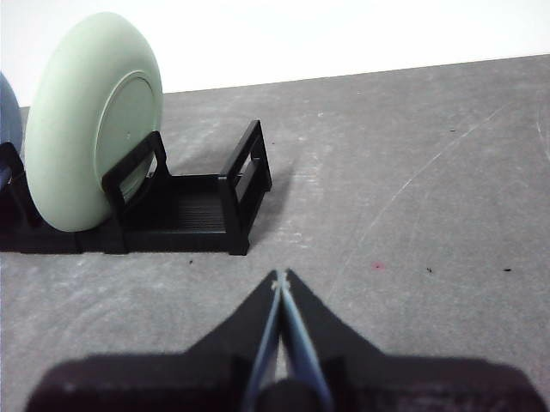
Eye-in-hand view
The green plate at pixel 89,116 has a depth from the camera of 290 mm.
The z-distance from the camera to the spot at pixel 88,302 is 315 mm.
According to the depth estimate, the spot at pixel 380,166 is 429 mm from the camera.
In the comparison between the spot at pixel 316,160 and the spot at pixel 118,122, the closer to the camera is the spot at pixel 118,122.
